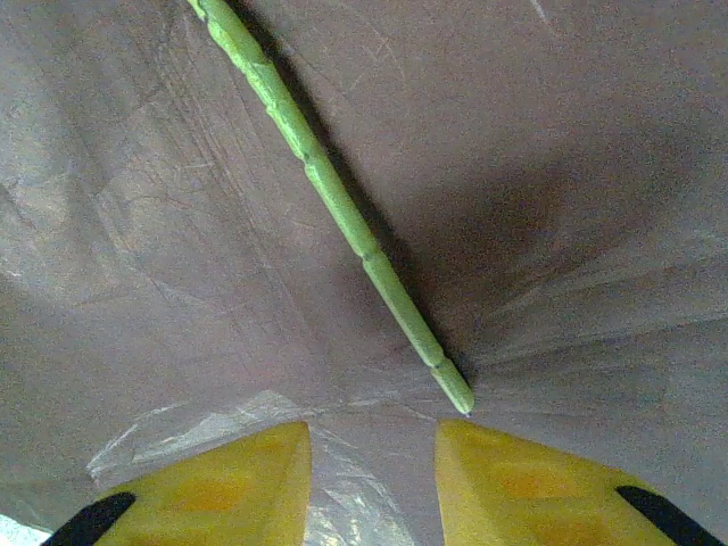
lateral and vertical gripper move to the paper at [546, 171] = 3 cm to the right / 6 cm up
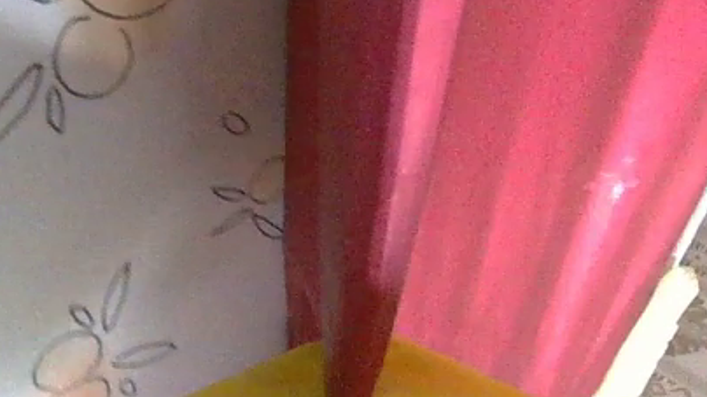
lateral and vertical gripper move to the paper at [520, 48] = 3 cm to the right / 3 cm up
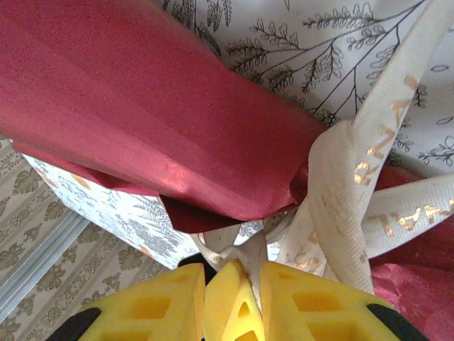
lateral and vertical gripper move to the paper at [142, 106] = 3 cm to the left / 5 cm up
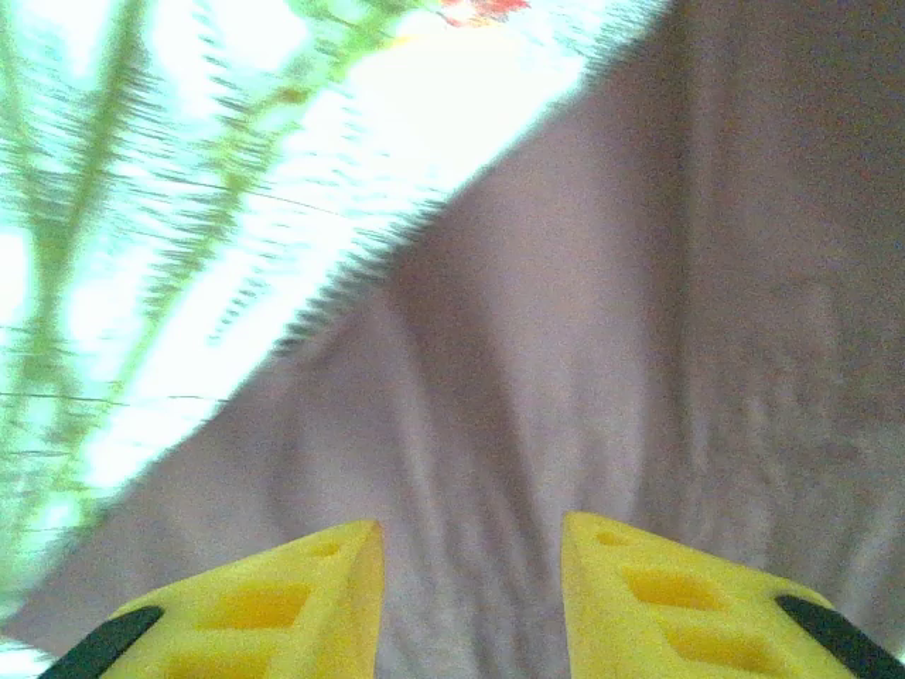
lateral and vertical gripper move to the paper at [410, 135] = 2 cm to the left / 5 cm up
